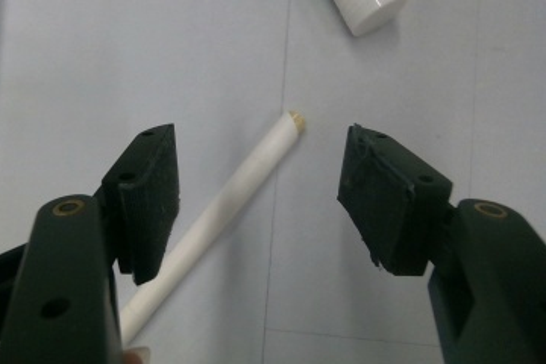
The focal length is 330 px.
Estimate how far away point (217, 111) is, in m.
0.166
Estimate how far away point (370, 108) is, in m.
0.161
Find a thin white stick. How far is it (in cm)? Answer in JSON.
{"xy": [235, 182], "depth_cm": 15.4}
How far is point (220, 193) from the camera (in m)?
0.157
